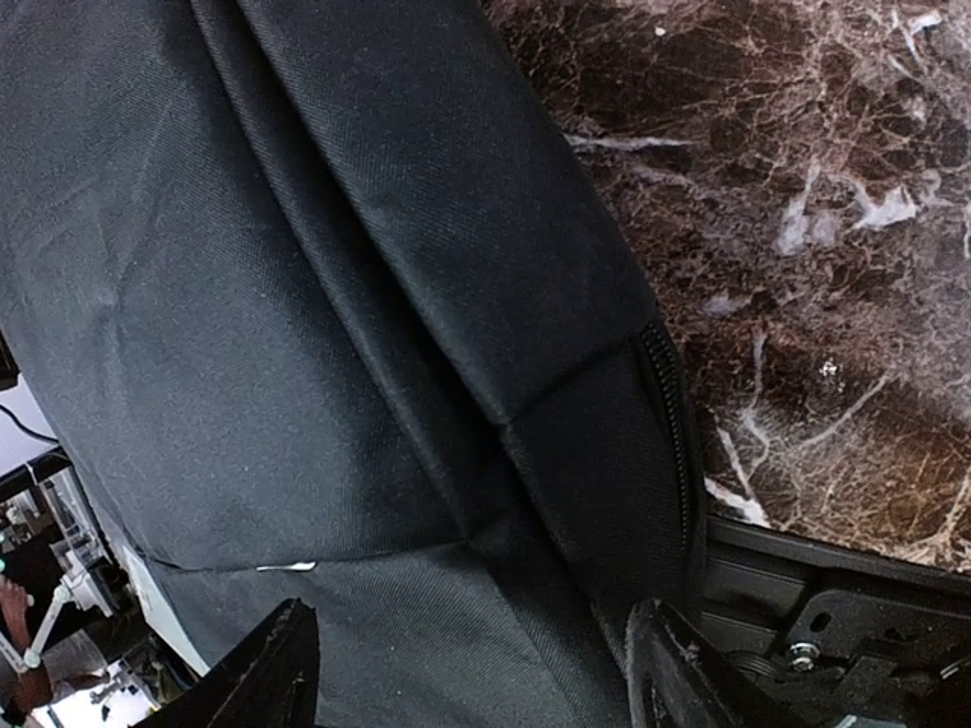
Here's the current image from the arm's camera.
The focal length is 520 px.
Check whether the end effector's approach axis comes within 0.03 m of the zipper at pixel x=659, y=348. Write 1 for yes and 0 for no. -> 0
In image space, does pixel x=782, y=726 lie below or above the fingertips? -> below
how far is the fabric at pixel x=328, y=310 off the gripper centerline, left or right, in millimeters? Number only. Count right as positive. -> -29
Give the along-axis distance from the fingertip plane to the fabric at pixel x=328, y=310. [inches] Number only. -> 1.2
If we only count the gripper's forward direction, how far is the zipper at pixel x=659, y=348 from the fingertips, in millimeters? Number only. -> 45
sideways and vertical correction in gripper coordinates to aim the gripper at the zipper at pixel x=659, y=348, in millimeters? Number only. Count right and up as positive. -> [43, 41]
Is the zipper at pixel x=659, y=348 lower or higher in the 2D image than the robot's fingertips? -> higher
